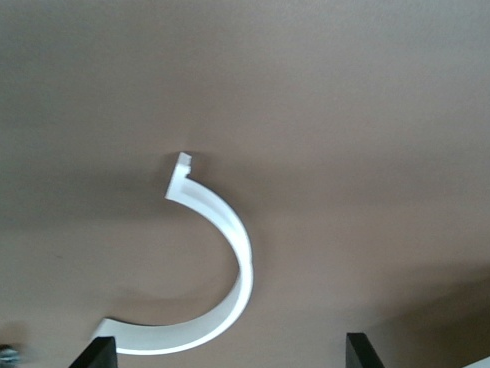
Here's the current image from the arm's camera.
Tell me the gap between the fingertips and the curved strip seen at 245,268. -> 4.8in
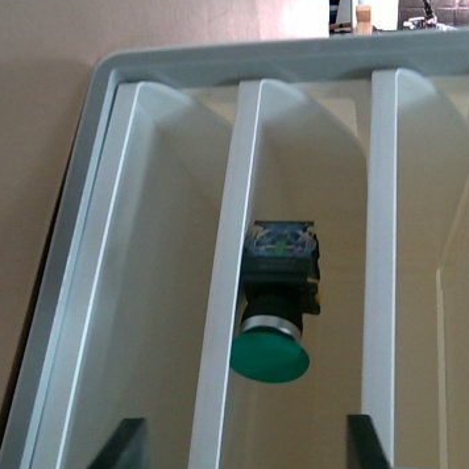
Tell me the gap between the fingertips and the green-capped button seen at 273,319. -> 2.6in
